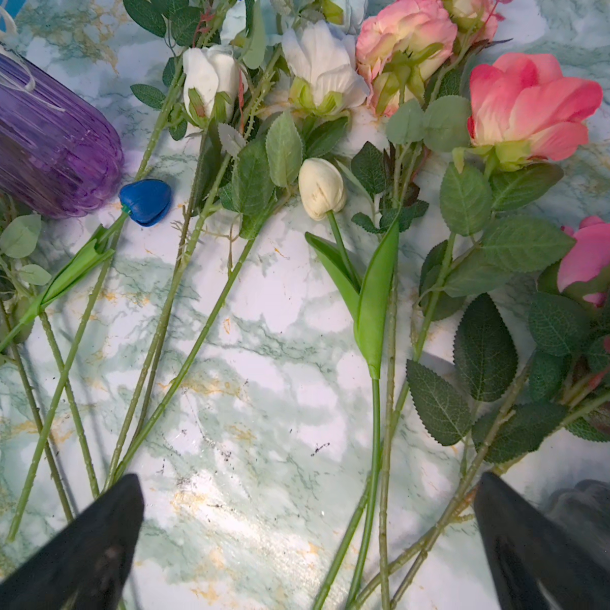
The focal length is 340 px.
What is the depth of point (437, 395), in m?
0.227
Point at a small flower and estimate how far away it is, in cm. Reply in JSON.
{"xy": [319, 176], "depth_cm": 26.0}
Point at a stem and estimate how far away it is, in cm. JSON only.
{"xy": [44, 321], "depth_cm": 29.6}
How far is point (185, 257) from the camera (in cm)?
27.2
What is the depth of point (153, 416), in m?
0.269
